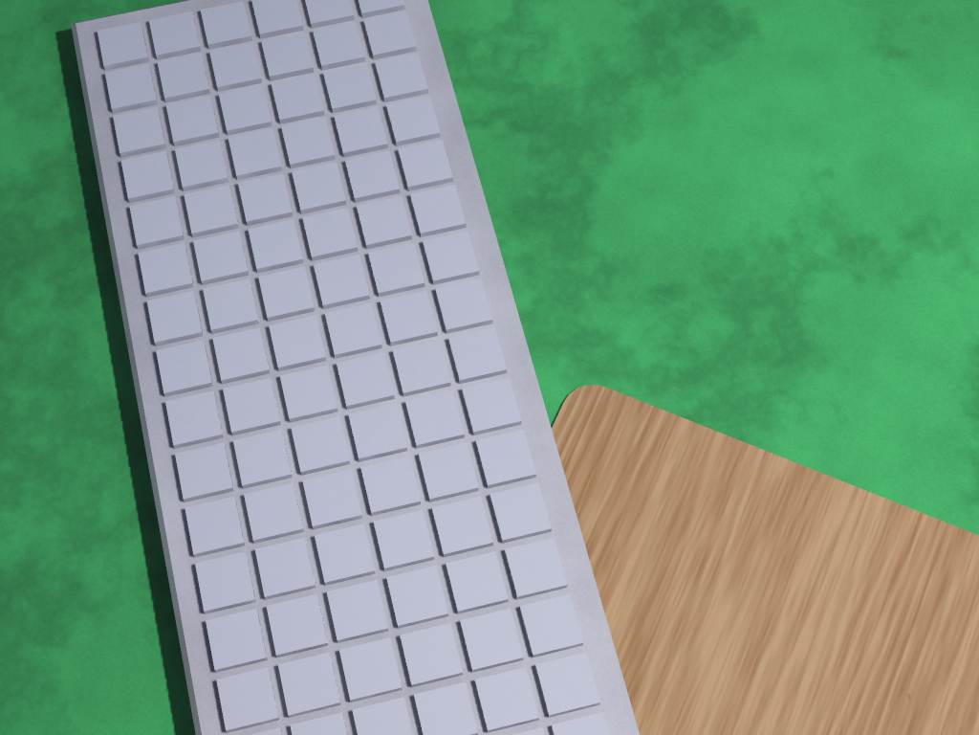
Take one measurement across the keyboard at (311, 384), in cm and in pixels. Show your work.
Physical size ~ 12.9 cm
Opposite edges: (139, 415), (527, 347)
Apparent size = sqrt((527 - 139)**2 + (415 - 347)**2) = 394 px
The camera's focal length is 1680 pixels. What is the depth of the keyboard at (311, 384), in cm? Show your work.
Distance from the camera = focal length * physical size / apparent size = 1680 * 12.9 / 394 = 55.0 cm
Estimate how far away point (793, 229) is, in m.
0.597
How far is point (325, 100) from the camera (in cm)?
60.1
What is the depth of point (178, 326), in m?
0.559
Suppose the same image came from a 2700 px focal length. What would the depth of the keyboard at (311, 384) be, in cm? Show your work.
Distance from the camera = focal length * physical size / apparent size = 2700 * 12.9 / 394 = 88.4 cm
